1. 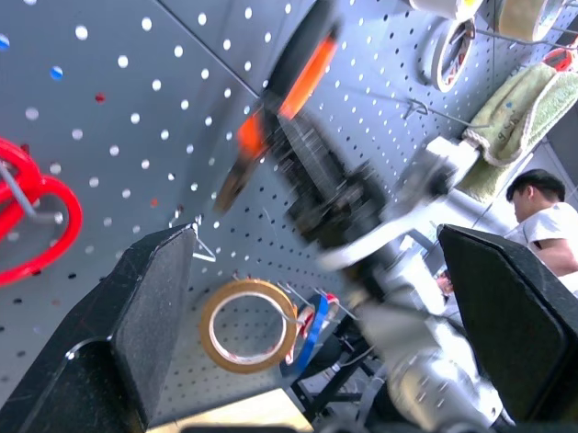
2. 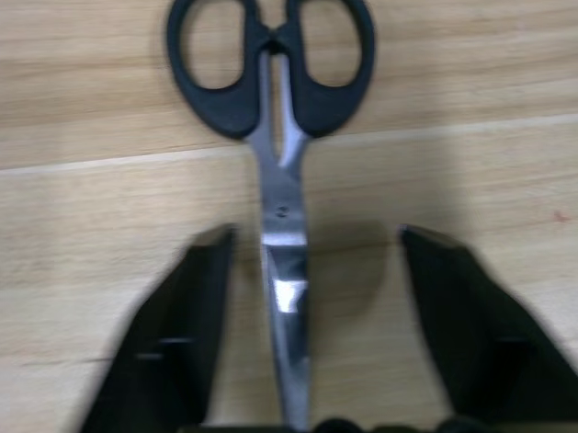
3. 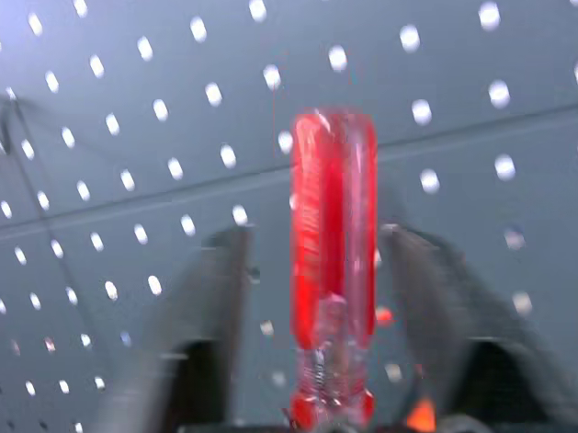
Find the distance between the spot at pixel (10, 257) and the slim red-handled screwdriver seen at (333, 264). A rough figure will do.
200mm
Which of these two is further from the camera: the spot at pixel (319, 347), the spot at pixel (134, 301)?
The spot at pixel (134, 301)
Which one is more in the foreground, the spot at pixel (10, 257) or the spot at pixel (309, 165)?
The spot at pixel (309, 165)
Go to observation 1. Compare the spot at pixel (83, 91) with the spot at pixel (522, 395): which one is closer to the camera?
The spot at pixel (522, 395)
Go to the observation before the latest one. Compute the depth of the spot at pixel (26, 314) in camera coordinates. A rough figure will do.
111mm
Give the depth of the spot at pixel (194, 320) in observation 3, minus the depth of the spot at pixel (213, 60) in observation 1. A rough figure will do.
-184mm
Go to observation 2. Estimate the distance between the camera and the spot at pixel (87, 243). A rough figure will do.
115mm
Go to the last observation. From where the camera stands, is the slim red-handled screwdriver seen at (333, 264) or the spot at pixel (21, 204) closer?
The slim red-handled screwdriver seen at (333, 264)
